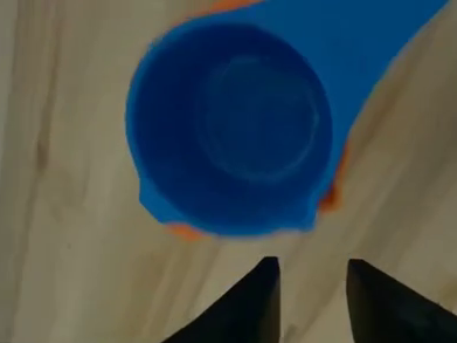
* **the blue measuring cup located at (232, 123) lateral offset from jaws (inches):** 1.4 to the left
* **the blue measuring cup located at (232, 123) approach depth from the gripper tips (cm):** 7.3
